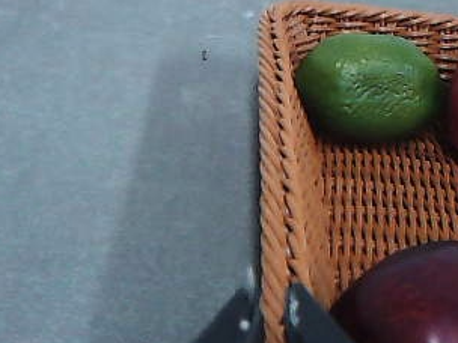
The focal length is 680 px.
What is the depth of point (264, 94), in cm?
30.0
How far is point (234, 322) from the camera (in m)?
0.109
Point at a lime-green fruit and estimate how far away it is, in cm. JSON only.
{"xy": [371, 89], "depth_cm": 34.5}
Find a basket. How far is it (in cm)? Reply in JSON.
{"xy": [341, 203], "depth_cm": 32.7}
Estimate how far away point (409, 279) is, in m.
0.207
